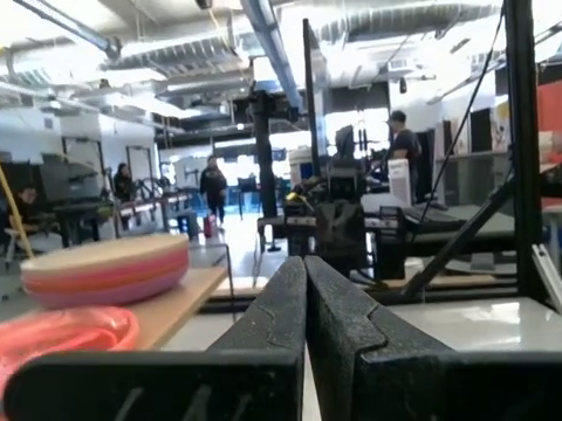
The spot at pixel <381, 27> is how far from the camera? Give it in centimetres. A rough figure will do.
421 cm

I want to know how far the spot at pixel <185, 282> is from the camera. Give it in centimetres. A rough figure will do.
50 cm

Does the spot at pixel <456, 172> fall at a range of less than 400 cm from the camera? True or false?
true

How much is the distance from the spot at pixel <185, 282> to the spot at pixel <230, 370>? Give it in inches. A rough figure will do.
19 in

